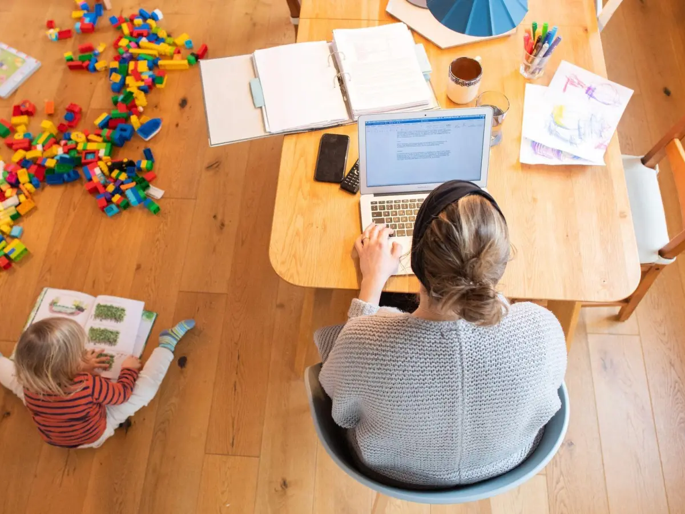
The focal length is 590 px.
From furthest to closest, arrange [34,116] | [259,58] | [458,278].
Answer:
1. [34,116]
2. [259,58]
3. [458,278]

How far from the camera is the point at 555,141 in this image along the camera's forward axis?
4.67ft

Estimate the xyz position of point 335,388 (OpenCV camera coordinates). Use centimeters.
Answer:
(-1, 25, 113)

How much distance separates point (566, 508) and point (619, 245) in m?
0.90

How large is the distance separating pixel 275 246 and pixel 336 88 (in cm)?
47

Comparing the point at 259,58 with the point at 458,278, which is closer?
the point at 458,278

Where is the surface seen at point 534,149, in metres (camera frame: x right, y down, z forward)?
(0.46, -0.26, 1.42)

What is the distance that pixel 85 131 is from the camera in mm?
2392

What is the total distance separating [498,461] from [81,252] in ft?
5.54

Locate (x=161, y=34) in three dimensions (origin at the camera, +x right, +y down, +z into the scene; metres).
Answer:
(-0.80, -0.98, 2.58)

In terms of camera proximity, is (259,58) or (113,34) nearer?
(259,58)

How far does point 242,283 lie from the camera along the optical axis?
6.90ft

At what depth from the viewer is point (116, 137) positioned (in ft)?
7.58

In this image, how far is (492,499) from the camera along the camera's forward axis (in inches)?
70.1

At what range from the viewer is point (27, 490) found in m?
1.79

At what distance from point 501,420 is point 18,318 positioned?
1756 mm

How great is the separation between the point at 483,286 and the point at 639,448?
1291mm

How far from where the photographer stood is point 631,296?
1.91m

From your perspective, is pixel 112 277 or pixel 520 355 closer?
pixel 520 355

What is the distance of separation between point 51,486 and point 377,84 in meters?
1.55

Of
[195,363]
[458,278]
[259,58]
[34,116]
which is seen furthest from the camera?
[34,116]

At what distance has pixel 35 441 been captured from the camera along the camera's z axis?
1864 mm

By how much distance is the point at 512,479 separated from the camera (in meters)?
1.08
